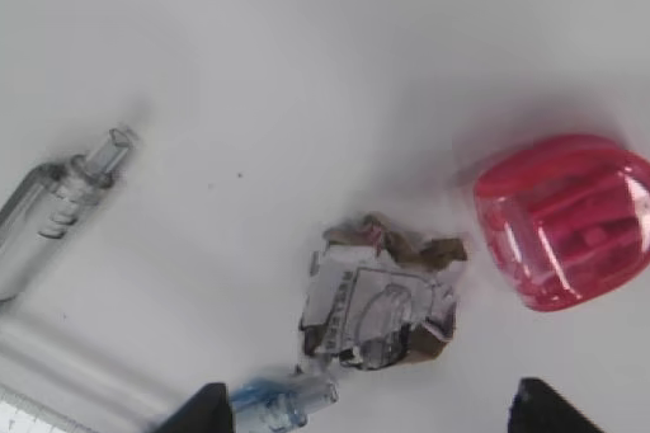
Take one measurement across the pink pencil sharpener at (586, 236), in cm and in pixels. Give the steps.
Physical size ≈ 4.0 cm
Opposite edges: (544, 138), (611, 292)
Apparent size = √((611 − 544)² + (292 − 138)²) = 168 px
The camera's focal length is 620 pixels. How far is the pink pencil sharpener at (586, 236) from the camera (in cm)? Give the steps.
Depth = focal length × physical size ÷ apparent size = 620 × 4.0 ÷ 168 = 14.8 cm
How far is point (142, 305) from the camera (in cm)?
17.0
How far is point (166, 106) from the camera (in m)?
0.149
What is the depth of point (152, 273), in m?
0.166
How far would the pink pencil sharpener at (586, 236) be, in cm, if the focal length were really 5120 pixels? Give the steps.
Depth = focal length × physical size ÷ apparent size = 5120 × 4.0 ÷ 168 = 121.9 cm
